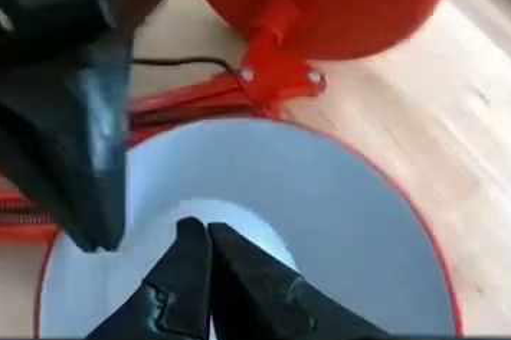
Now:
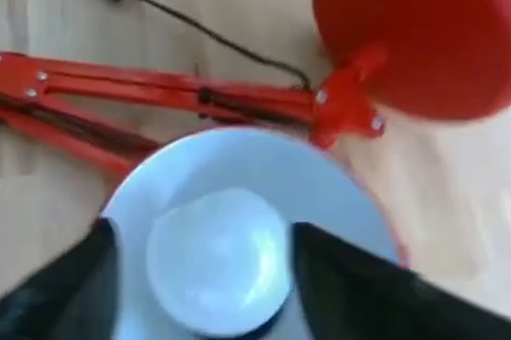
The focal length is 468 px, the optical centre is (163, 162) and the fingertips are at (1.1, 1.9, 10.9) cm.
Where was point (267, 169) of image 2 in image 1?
[222, 160]
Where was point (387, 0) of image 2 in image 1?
out of view
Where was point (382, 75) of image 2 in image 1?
[298, 29]
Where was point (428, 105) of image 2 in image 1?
[355, 42]
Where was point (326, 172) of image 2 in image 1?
[290, 138]
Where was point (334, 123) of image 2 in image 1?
[272, 94]
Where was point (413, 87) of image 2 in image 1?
[334, 29]
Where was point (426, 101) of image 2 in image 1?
[352, 38]
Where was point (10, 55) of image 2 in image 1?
out of view
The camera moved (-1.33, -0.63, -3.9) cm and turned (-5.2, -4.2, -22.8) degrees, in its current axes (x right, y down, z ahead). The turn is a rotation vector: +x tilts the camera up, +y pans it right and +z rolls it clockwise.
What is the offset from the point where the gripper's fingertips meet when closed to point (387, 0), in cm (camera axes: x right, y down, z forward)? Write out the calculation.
Match in image 1: out of view, so can't triangulate
Depth by eye ≈ 27.8 cm
Right of the camera = (x - centre x) · depth / focal length = (387 - 163) · 27.8 / 468 = 13.3 cm
Down from the camera = (y - centre y) · depth / focal length = (0 - 162) · 27.8 / 468 = -9.6 cm
From the fingertips = (right, down, depth) - fingertips = (13.3, -9.6, 27.8) - (1.1, 1.9, 10.9) = (12.2, -11.5, 16.9) cm
Is that point where the fingertips would close? no
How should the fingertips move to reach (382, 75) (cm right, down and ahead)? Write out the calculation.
Match in image 1: (298, 29)
Lens distortion: small
With the camera's turn undone = (298, 29) rotated by (5.2, 4.2, 22.8) degrees = (391, 52)
Parallax in y = 52 - 75 = -23 px
Pixels from centre = 52 - 162 = -110 px
Depth = (focal length · move down - pixels from centre · move ahead) / parallax = (468 · (-0.63) - (-110) · (-3.9)) / (-23) = (-294.84 - 429) / (-23) = -723.84 / (-23) = 31.5 cm
Right of the camera = (x - centre x) · depth / focal length = (382 - 163) · 31.5 / 468 = 14.7 cm
Down from the camera = (y - centre y) · depth / focal length = (75 - 162) · 31.5 / 468 = -5.9 cm
From the fingertips = (right, down, depth) - fingertips = (14.7, -5.9, 31.5) - (1.1, 1.9, 10.9) = (13.6, -7.8, 20.6) cm
Is that point where the fingertips would close? no
